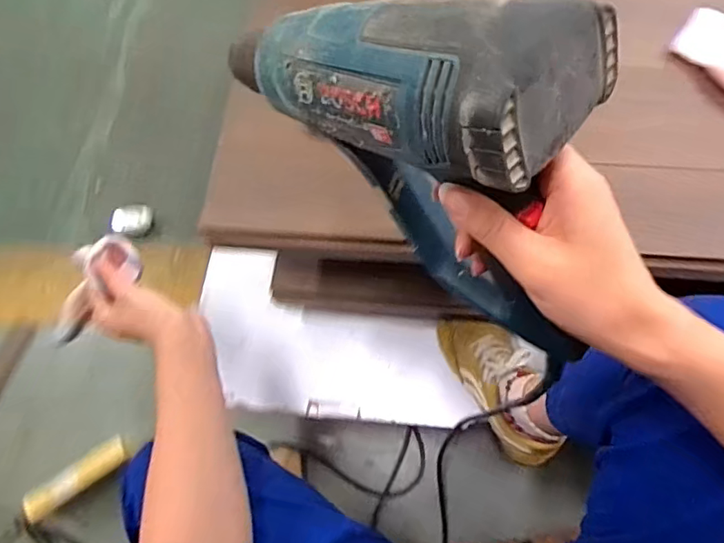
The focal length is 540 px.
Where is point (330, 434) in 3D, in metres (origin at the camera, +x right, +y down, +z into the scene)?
(-0.053, 0.291, 0.978)

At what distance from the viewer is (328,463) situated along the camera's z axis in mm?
987

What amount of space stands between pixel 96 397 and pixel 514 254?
3.821 ft

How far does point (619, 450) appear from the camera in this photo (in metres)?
0.380

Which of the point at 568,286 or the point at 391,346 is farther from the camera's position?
the point at 391,346

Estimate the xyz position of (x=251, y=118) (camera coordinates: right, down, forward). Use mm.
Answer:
(-138, -195, 702)

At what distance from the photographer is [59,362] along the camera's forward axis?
1139 mm

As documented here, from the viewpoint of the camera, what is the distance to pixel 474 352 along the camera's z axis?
0.730 metres

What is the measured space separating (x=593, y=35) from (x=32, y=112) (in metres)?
1.381

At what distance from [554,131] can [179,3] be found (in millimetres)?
1581

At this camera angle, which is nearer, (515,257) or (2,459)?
(515,257)

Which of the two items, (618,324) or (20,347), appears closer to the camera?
(618,324)

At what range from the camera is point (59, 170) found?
1284 millimetres

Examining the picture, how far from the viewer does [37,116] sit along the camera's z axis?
1309mm

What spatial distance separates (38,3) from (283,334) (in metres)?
1.011

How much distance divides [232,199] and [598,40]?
57.4cm

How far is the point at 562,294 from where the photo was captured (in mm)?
240

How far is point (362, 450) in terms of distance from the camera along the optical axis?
3.204 feet

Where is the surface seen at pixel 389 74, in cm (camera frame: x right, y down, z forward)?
(1.2, -8.0, 21.8)

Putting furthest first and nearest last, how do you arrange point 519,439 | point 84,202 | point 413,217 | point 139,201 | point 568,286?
point 84,202 → point 139,201 → point 519,439 → point 413,217 → point 568,286

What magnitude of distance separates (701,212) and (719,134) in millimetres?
109

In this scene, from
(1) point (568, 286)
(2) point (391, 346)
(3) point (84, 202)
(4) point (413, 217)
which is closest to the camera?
(1) point (568, 286)

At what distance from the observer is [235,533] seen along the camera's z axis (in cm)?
48.6
